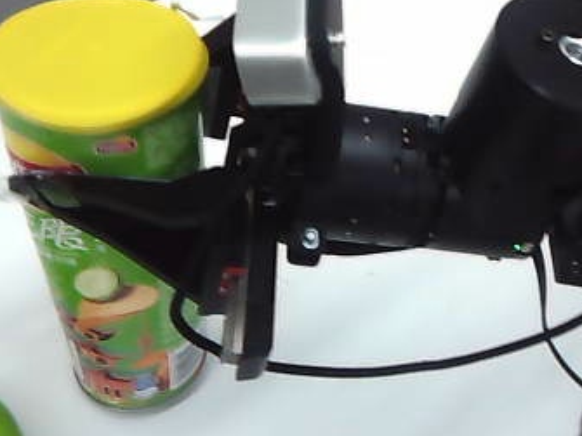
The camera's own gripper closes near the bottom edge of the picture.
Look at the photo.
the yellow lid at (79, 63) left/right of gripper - Left.
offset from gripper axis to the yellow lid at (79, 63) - Left: 8.3 centimeters, then down: 3.7 centimeters.
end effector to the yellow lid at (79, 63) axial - 17.6 centimeters.
